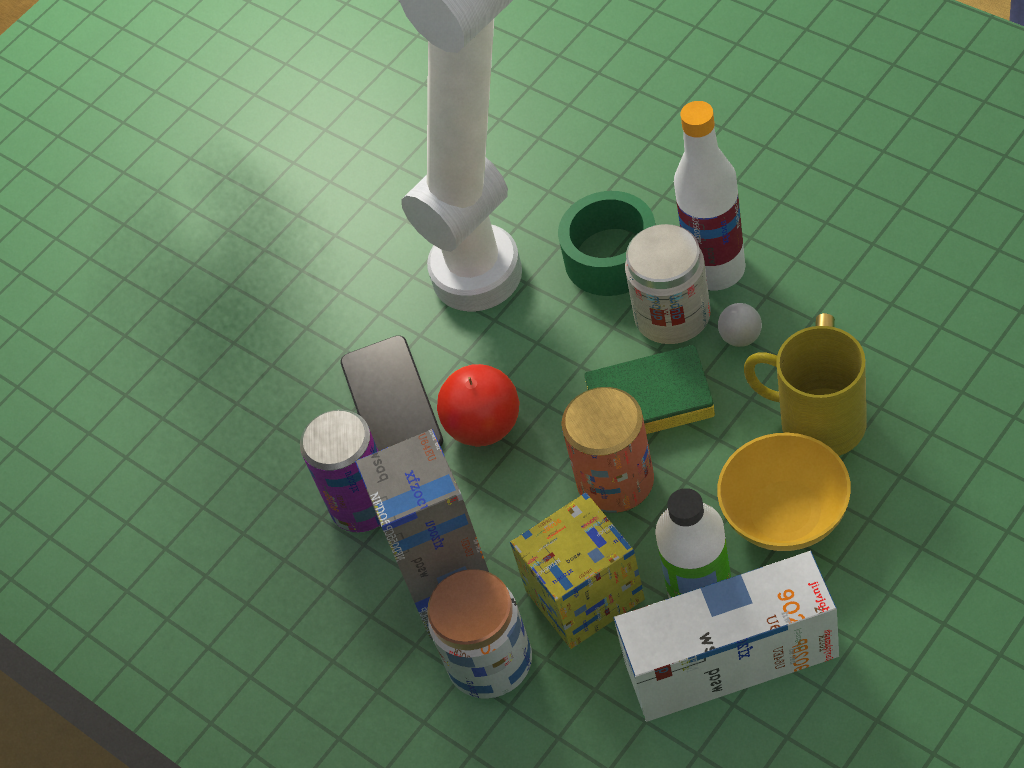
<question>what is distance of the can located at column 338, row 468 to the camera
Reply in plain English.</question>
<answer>The can located at column 338, row 468 sits about 1.73 m away.</answer>
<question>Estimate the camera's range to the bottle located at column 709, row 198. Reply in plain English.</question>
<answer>Close to 1.81 m.</answer>
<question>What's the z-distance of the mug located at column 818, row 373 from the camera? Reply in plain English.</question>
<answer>Maybe 1.81 m.</answer>
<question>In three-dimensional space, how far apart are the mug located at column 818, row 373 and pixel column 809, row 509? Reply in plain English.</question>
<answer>Straight line: 0.14 m.</answer>
